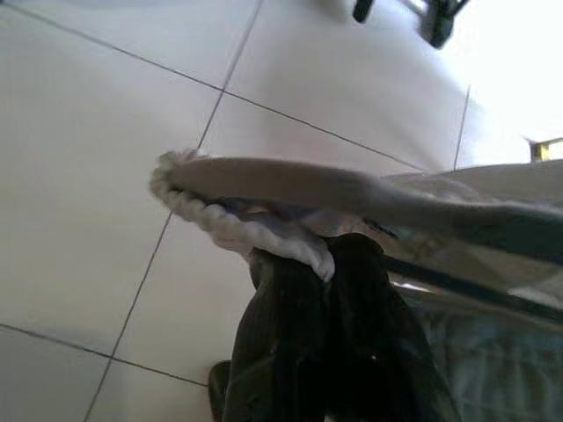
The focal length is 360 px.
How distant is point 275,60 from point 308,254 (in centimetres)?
81.5

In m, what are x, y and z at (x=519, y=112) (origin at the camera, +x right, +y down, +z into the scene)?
(0.599, -0.253, 0.889)

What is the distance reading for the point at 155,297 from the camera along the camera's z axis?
2.074ft

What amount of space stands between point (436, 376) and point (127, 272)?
2.138ft

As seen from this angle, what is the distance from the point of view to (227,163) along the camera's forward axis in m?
0.081

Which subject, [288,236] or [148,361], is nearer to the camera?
[288,236]

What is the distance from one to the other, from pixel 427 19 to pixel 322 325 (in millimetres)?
1038

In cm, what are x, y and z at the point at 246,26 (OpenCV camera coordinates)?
(-7.9, -42.2, 80.7)

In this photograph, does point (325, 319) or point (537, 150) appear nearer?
point (325, 319)

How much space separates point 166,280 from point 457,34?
2.988 feet

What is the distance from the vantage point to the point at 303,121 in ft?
2.588

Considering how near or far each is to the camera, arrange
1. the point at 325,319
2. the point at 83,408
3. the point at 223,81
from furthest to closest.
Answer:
the point at 223,81 → the point at 83,408 → the point at 325,319

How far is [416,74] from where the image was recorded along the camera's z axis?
0.856 meters

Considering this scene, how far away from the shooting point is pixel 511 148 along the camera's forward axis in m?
0.866

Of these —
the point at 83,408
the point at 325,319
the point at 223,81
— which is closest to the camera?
the point at 325,319

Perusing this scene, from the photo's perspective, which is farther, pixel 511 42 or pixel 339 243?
pixel 511 42

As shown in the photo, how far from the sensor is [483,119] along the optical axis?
86.6 centimetres

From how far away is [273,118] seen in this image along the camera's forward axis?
77.8 cm

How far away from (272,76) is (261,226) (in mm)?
784

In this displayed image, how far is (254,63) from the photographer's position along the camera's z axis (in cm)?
79.3

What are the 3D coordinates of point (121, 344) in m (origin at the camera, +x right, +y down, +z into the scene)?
(-0.271, 0.224, 0.605)

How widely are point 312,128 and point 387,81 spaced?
22.6cm

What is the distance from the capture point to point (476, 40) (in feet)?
2.970
